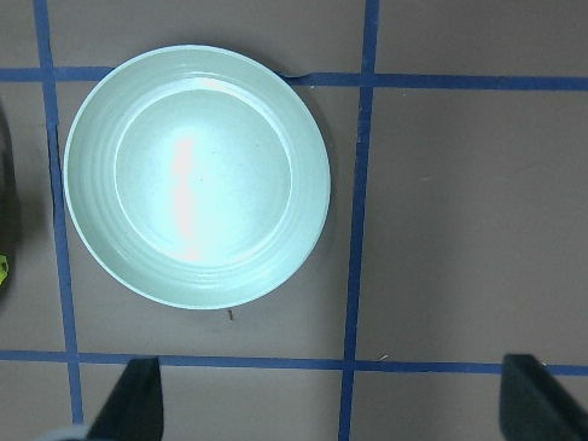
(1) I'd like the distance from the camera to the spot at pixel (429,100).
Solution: The camera is 42.2 cm from the spot at pixel (429,100).
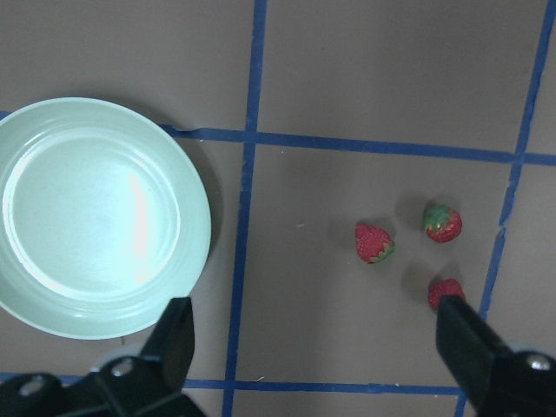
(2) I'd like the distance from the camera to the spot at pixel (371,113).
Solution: The camera is 34.0 cm from the spot at pixel (371,113).
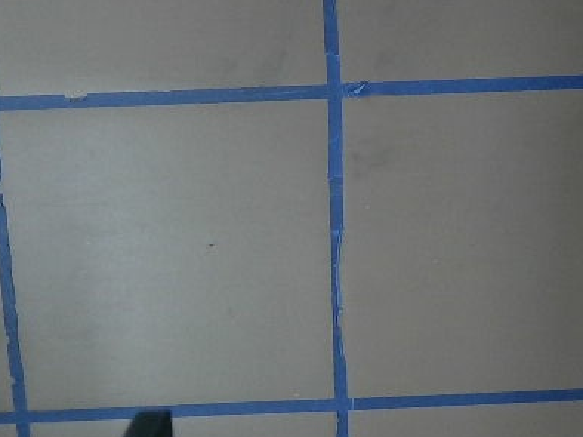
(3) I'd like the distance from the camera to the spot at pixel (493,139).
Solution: The camera is 48.4 cm from the spot at pixel (493,139).
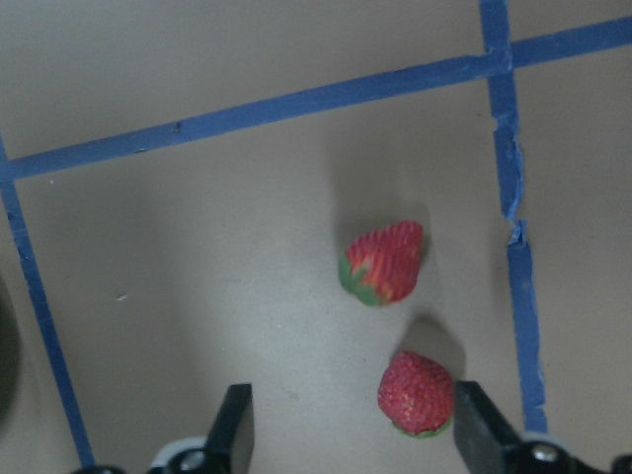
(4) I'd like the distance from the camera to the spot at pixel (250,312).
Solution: The camera is 22.0 cm from the spot at pixel (250,312).
